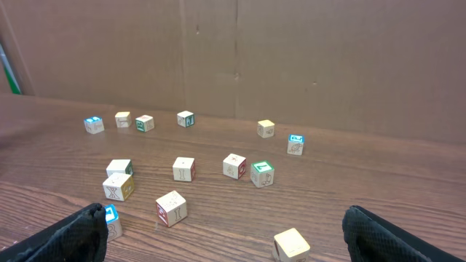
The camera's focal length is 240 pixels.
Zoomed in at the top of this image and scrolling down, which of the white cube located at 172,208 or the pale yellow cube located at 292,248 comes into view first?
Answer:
the white cube
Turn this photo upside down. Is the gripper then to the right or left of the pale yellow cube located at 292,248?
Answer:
right
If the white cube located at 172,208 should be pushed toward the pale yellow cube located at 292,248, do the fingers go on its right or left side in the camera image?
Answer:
left
